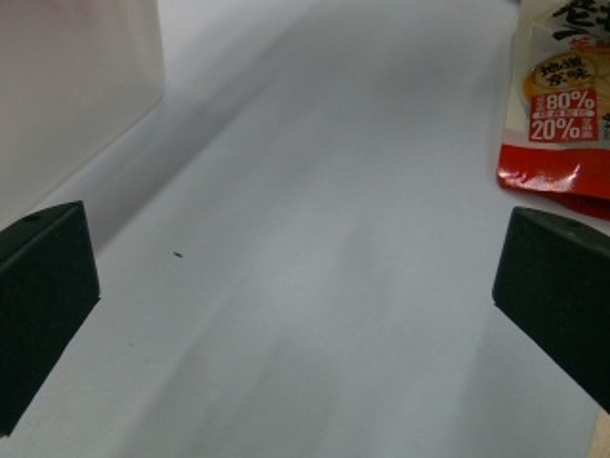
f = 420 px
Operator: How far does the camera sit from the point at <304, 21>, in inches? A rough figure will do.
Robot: approx. 9 in
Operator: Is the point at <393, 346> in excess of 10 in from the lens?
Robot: no
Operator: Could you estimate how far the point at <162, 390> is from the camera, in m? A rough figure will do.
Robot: approx. 0.13 m
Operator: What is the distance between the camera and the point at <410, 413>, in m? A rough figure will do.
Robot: approx. 0.13 m
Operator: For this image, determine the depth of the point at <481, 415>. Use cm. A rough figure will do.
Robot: approx. 13 cm
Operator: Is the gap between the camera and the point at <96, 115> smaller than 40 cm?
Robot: yes
